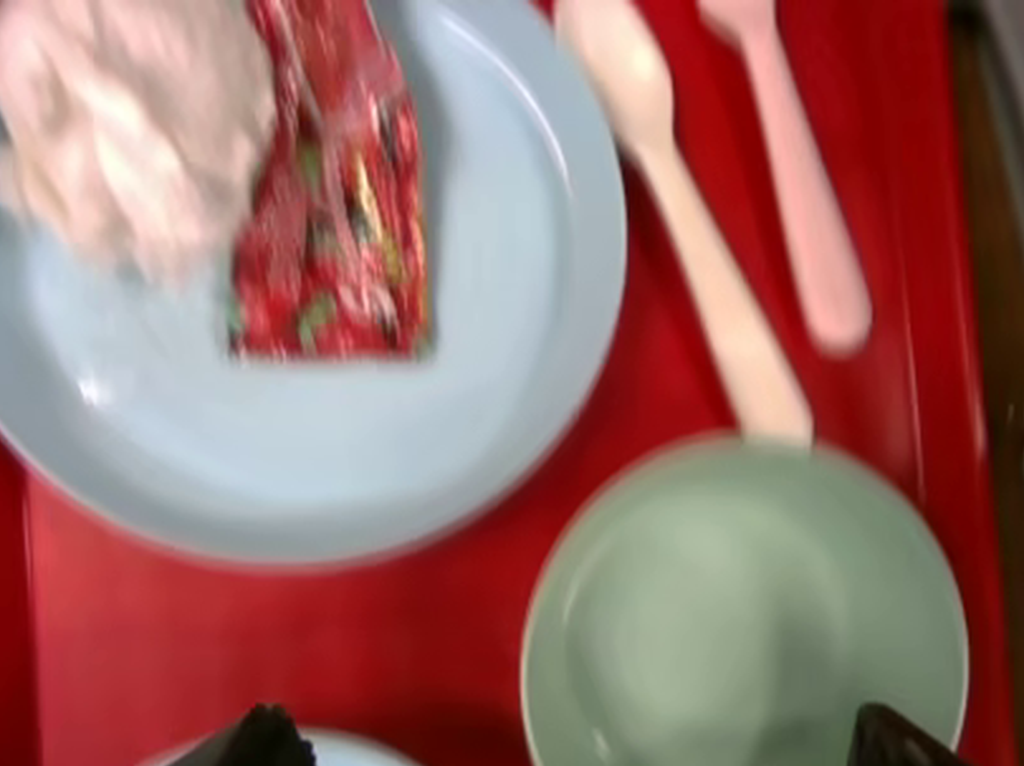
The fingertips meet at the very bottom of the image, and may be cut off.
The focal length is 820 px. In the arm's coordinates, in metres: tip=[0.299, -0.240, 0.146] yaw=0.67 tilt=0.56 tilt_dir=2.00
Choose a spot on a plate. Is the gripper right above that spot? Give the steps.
Plate: pixel (261, 463)
Spot straight below the gripper: (504, 613)
Offset right in the image ≈ -0.070 m
Offset up in the image ≈ 0.043 m
Image right, in the arm's axes = (cos(yaw), sin(yaw)) = (cos(0.67), sin(0.67)) = (0.784, 0.621)
Image up, in the arm's axes = (-sin(yaw), cos(yaw)) = (-0.621, 0.784)
Move = offset right × image right + offset up × image up = -0.070 × (0.784, 0.621) + 0.043 × (-0.621, 0.784) = (-0.082, -0.010) m
Goal = tip + move = (0.299, -0.240) + (-0.082, -0.010) = (0.217, -0.250) m
Length of the move = √((-0.082)² + (-0.010)²) = 0.083 m
Lined up (within 0.02 m)? 0.083 ≥ 0.02, so no
